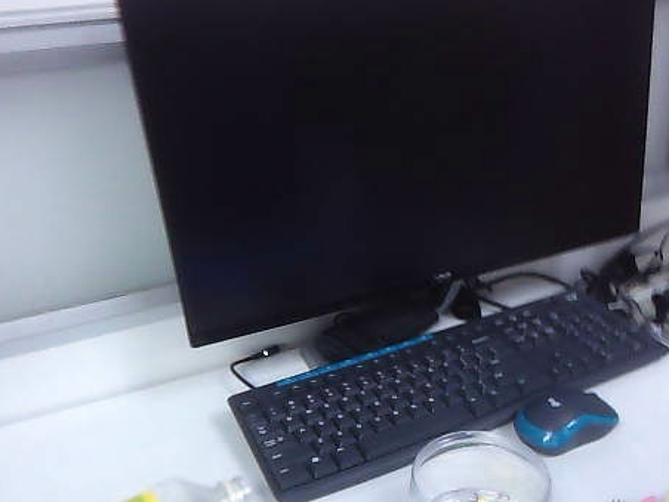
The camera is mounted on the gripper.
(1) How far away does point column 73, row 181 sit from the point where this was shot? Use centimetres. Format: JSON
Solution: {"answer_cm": 65.9}
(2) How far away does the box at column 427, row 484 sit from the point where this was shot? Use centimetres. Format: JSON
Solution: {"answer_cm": 51.8}
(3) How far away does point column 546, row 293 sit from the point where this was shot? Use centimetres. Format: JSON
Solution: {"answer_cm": 85.5}
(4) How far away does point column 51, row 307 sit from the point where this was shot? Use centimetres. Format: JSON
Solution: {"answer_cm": 69.2}
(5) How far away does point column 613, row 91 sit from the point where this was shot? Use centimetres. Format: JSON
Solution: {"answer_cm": 72.1}
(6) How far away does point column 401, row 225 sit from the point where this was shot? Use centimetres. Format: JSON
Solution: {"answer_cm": 68.7}
